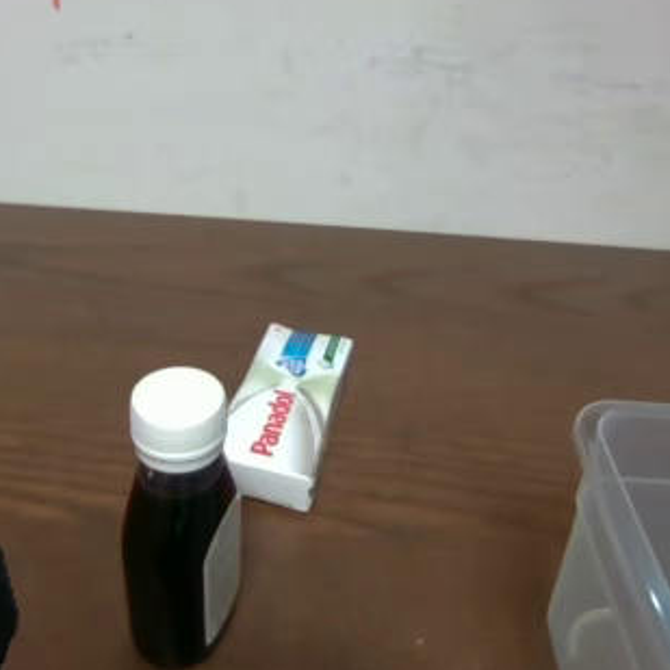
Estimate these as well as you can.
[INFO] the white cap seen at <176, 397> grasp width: 0.029 m.
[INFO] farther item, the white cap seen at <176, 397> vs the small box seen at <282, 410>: The small box.
